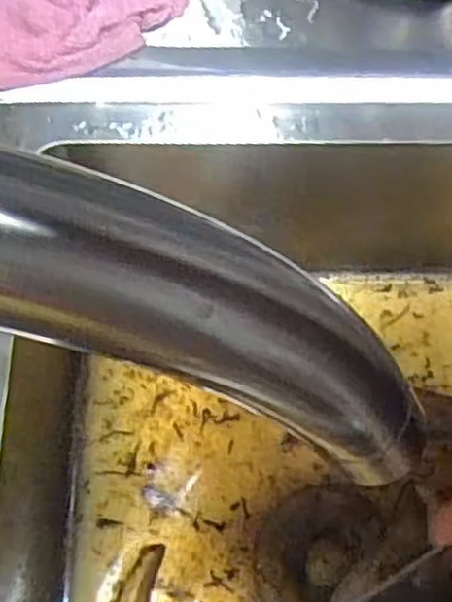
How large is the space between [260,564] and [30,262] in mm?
560

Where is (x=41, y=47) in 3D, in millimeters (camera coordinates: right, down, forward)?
(-128, -176, 516)

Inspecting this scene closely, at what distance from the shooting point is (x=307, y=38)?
0.543 m

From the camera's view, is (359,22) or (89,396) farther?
(89,396)

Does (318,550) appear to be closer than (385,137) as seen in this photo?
No

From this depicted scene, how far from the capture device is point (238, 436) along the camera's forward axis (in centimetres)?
64.7

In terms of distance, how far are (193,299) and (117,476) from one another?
21.77 inches

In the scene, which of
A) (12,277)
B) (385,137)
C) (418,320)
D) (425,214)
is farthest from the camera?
(418,320)

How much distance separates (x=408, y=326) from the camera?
0.693m

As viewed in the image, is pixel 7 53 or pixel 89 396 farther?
pixel 89 396

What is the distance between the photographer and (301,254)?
0.684 metres

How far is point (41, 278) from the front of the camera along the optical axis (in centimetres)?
9.5

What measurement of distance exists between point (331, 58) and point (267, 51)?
47 mm

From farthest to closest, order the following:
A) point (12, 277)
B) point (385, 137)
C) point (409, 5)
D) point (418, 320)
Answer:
point (418, 320), point (409, 5), point (385, 137), point (12, 277)

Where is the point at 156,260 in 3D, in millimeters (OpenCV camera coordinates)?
(-9, -5, 102)

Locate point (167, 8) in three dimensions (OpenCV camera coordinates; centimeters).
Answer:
(-4.3, -21.5, 54.0)

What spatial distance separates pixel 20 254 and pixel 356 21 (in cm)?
52.0

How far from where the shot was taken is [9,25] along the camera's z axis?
53.1cm

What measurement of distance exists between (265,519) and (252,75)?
1.142ft

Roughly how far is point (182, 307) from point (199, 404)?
55.9cm

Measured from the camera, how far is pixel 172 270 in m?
0.103

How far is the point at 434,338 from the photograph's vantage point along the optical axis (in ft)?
2.263

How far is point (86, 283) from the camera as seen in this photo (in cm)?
9.7
